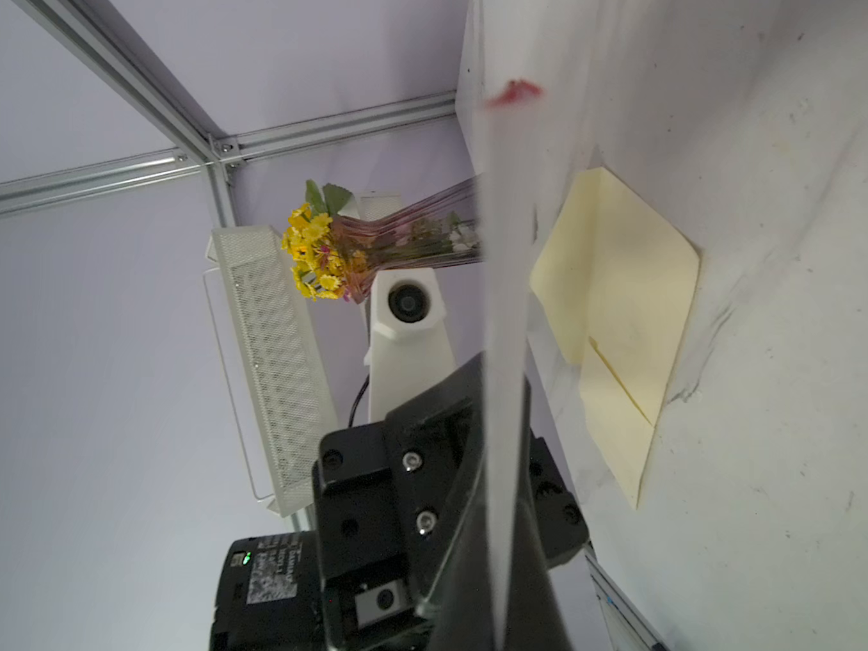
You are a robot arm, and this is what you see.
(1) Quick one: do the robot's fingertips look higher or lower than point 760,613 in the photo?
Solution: Higher
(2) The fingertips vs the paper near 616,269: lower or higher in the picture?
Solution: Lower
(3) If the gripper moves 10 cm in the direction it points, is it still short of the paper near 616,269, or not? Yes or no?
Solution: Yes
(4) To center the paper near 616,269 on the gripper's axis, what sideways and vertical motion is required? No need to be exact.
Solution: Right 9 cm / down 6 cm
